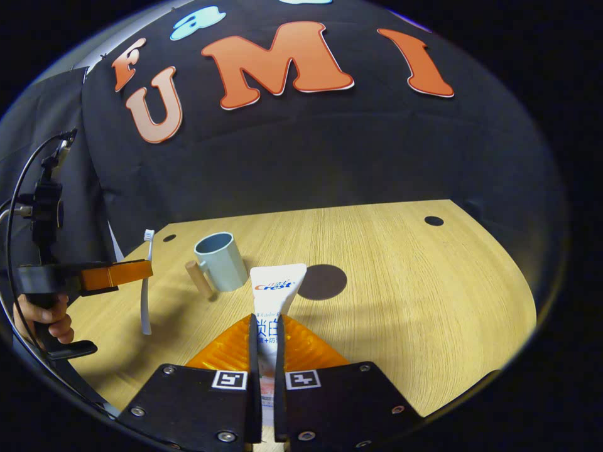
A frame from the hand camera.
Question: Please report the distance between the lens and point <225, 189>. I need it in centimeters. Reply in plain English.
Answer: The distance between the lens and point <225, 189> is 64.7 cm.

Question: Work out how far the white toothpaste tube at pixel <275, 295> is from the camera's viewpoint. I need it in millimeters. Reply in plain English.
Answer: The distance from the camera to the white toothpaste tube at pixel <275, 295> is 150 mm.

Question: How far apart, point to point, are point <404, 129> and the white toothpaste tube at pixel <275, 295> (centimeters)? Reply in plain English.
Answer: The vector from point <404, 129> to the white toothpaste tube at pixel <275, 295> has a length of 53.5 cm.

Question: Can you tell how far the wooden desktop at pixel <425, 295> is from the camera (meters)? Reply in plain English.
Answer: The camera sees the wooden desktop at pixel <425, 295> at a depth of 0.259 m.

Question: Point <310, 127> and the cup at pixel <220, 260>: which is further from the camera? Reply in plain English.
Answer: Depth comparison of point <310, 127> and the cup at pixel <220, 260>: the farther is point <310, 127>.

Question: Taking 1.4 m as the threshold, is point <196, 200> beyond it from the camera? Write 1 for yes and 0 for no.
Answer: 0

